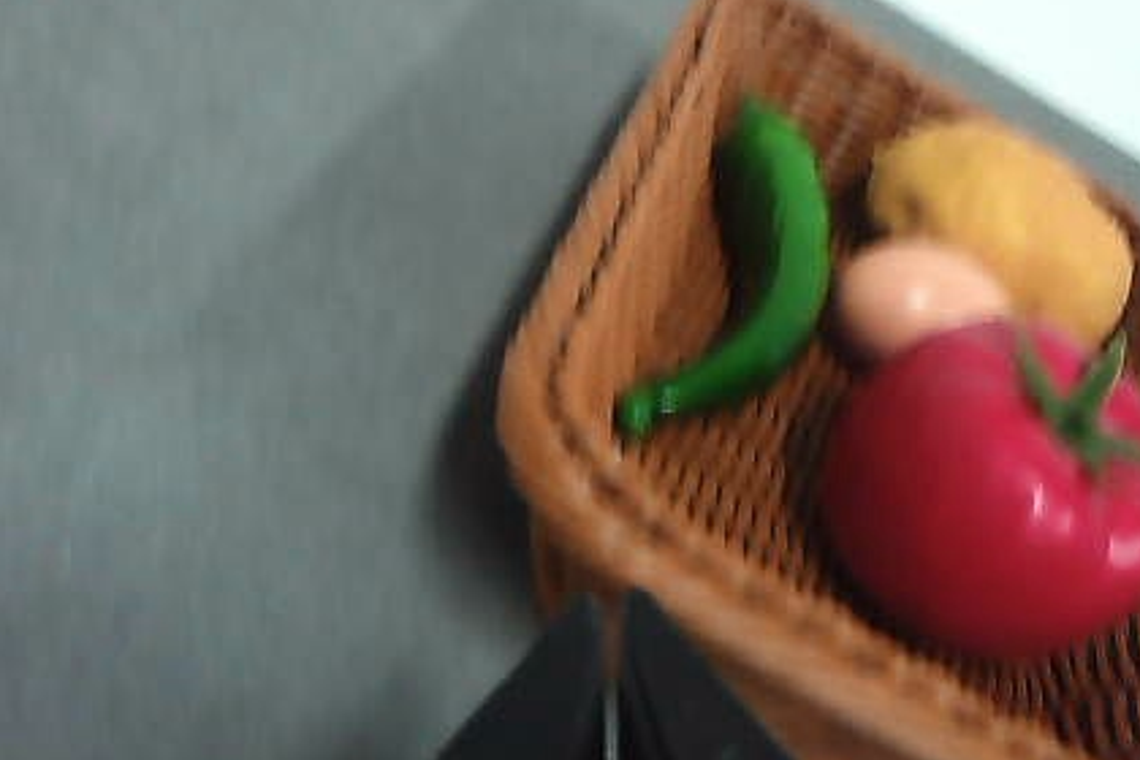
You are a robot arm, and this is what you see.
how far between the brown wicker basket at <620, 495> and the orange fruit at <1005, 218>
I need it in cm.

Close to 22.5 cm.

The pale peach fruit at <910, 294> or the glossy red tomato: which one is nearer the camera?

Closer: the glossy red tomato

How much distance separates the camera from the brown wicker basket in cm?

21.1 cm.

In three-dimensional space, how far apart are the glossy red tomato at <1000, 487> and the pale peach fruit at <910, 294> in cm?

Straight line: 10.4 cm.

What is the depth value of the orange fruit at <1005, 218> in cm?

Depth: 38.9 cm.

